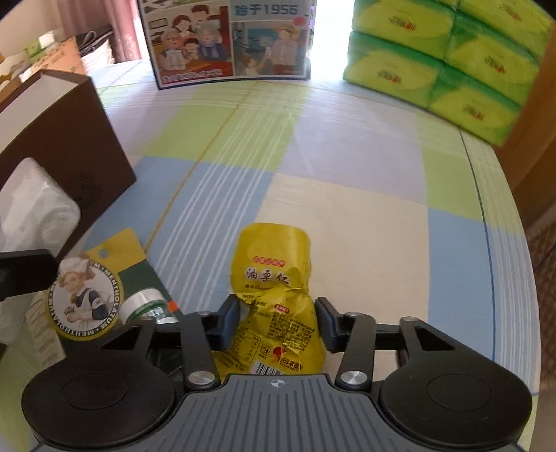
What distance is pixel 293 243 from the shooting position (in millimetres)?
137

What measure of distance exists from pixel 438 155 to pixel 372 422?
30.3 centimetres

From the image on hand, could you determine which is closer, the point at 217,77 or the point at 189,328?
the point at 189,328

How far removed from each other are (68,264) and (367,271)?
0.22 metres

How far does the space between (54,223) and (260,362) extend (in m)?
0.13

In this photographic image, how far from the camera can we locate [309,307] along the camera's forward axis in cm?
12.4

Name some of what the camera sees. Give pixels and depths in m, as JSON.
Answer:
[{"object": "Mentholatum card pack", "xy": [90, 289], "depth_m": 0.145}, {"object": "yellow snack pouch", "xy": [275, 278], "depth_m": 0.131}, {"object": "checked tablecloth", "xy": [348, 216], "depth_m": 0.208}]

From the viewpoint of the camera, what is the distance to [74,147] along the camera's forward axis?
5.71 inches

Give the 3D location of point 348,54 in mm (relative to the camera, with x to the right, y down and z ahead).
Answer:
(98, -260, 286)

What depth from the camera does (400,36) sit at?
9.01 inches

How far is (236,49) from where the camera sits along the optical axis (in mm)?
272

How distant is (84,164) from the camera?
16.2cm

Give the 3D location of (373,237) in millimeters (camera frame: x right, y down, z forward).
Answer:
(77, -2, 198)

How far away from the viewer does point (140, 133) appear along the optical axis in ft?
0.86

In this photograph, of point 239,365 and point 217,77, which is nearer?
point 239,365

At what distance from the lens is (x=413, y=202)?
0.22 m

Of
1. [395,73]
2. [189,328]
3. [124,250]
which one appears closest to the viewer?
[189,328]

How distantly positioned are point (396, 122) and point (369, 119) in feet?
0.12
